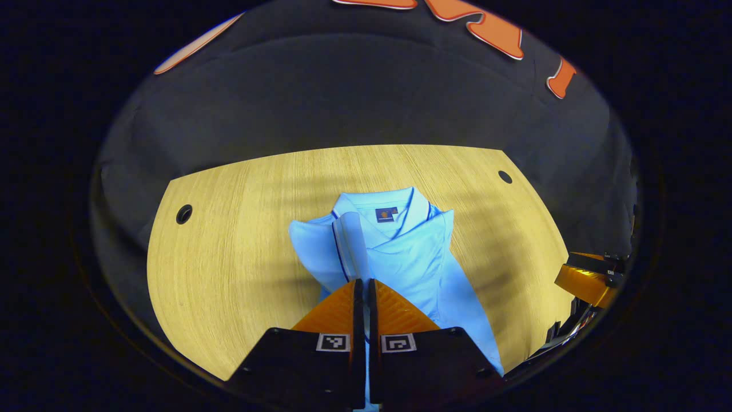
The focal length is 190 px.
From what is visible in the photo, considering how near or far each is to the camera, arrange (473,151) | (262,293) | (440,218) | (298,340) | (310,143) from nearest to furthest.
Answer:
(298,340), (262,293), (440,218), (310,143), (473,151)

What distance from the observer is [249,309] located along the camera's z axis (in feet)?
0.669

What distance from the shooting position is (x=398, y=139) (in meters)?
0.418

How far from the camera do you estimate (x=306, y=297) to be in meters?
0.232

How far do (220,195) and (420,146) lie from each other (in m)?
0.517

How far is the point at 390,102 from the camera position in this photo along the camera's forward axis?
0.299m

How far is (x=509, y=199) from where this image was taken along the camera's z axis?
385 mm

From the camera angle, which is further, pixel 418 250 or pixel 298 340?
pixel 418 250

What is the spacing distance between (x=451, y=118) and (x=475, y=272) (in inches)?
14.76

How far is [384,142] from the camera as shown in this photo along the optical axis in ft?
1.406

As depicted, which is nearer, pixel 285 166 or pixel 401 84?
pixel 401 84

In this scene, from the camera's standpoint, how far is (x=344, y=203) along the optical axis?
321 mm

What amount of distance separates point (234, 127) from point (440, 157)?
19.43 inches

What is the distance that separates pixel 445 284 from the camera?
0.823ft

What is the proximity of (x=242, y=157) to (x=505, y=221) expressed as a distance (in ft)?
2.125

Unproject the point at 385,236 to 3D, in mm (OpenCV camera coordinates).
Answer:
(30, 47, 288)

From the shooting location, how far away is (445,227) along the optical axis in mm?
289

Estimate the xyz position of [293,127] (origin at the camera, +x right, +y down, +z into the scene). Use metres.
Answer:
(-0.144, -0.187, 0.311)

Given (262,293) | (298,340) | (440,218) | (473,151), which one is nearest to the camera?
(298,340)

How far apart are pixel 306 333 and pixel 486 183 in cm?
51.1

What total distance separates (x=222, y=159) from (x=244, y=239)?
24.3cm

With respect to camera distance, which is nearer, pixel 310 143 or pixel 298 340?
pixel 298 340

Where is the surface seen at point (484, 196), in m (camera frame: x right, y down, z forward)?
(0.287, -0.038, 0.377)
